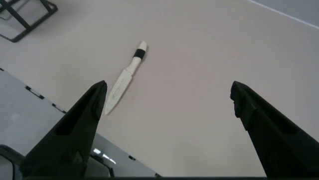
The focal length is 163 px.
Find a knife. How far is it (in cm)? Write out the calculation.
Location: (126, 79)
Endpoints: (104, 113), (146, 44)
Span in the image = sqrt((146 - 104)^2 + (113 - 44)^2) = 81 px
Physical span ≈ 19.0 cm
Distance = focal length * physical span / span in the image = 163 * 19.0 / 81 = 38.2 cm
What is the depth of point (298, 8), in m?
0.47
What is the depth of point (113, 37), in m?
0.41
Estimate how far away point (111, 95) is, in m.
0.35
